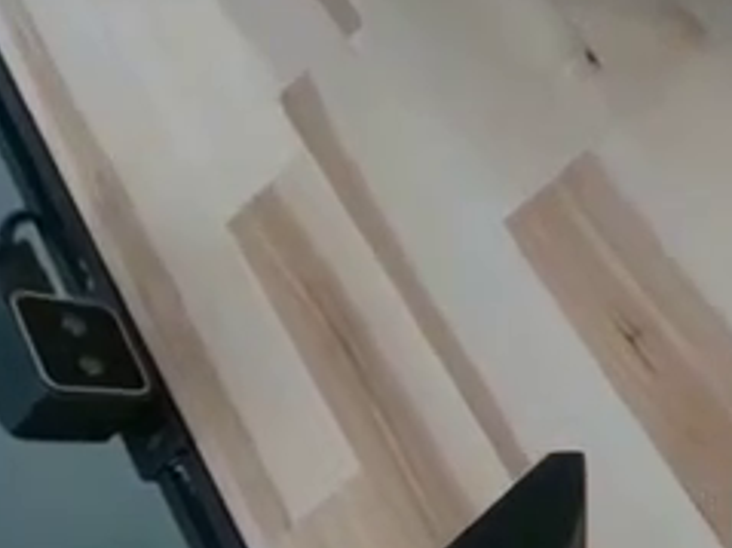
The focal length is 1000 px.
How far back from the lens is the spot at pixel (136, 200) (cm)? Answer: 42.5 cm.
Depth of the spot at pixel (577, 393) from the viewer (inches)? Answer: 12.1 in.
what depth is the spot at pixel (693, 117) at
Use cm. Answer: 30.2 cm.
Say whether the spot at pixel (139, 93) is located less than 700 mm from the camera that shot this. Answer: Yes.
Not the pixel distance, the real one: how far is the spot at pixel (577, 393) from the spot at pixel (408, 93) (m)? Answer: 0.126 m.
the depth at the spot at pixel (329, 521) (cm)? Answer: 34.8 cm.
